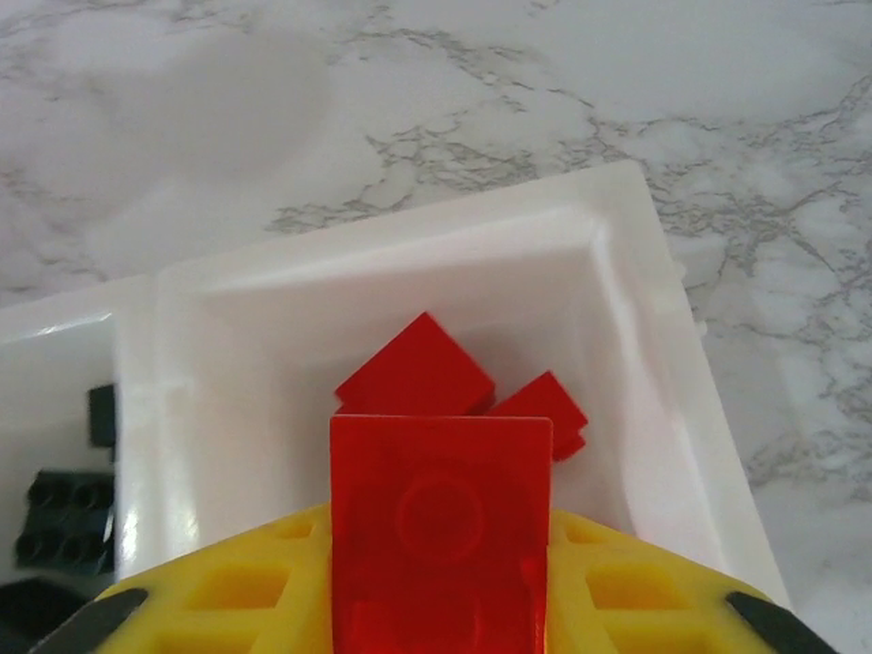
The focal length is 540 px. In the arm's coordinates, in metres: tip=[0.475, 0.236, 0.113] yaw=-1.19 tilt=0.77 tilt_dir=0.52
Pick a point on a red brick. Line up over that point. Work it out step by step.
Red brick: at (439, 532)
Going straight down, the gripper lands at: (439, 538)
Error right in the image ≈ 0.003 m
Error up in the image ≈ 0.002 m
Image right, in the arm's axes = (cos(yaw), sin(yaw)) = (cos(-1.19), sin(-1.19)) = (0.372, -0.928)
Image up, in the arm's axes = (-sin(yaw), cos(yaw)) = (0.928, 0.372)
Move = error right × image right + error up × image up = 0.003 × (0.372, -0.928) + 0.002 × (0.928, 0.372) = (0.003, -0.002) m
Target = tip + move = (0.475, 0.236) + (0.003, -0.002) = (0.478, 0.234) m
Length of the move = √(0.003² + (-0.002)²) = 0.004 m
Already lined up (within 0.02 m)? 0.004 < 0.02, so yes
